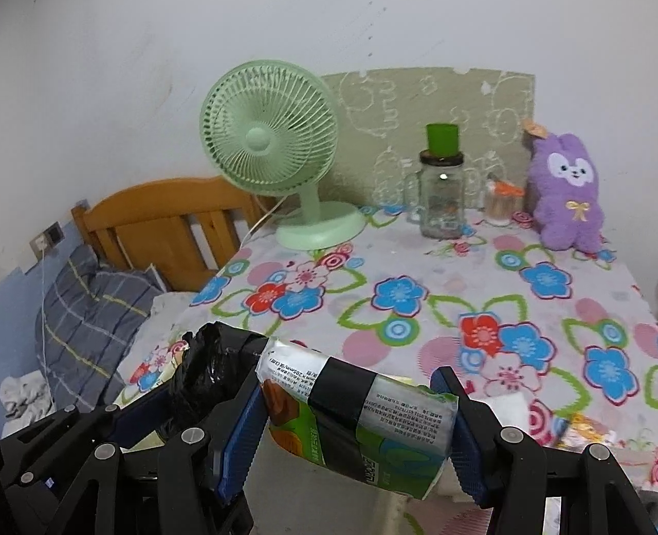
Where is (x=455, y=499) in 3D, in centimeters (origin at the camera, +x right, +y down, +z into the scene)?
(9.5, 17.7, 18.0)

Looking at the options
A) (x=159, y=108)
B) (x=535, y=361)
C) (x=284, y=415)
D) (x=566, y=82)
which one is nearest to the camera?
(x=284, y=415)

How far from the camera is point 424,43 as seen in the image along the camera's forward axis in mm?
446

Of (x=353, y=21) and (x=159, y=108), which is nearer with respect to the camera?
(x=353, y=21)

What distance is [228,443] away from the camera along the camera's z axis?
0.235ft

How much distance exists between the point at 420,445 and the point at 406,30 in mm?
614

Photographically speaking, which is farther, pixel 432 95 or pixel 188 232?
pixel 188 232

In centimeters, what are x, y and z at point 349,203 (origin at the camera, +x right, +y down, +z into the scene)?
(4.0, -12.9, 63.2)

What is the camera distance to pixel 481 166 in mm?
542

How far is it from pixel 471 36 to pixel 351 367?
592 mm

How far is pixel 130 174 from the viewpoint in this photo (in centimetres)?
82.1

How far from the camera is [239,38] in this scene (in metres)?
0.526

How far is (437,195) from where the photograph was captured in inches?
18.11

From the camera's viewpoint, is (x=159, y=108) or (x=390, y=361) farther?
(x=159, y=108)

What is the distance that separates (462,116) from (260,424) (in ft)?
1.938

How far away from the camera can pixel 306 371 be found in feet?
0.330

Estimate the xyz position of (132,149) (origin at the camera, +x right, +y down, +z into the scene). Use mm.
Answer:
(-589, -360, 767)

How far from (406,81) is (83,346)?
41.98 inches

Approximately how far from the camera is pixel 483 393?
0.853ft

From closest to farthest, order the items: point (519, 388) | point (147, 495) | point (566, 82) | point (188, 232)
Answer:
point (147, 495) < point (519, 388) < point (566, 82) < point (188, 232)

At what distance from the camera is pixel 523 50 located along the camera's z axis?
0.386 m

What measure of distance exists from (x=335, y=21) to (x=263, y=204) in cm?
43.3

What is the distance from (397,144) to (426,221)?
0.618 feet
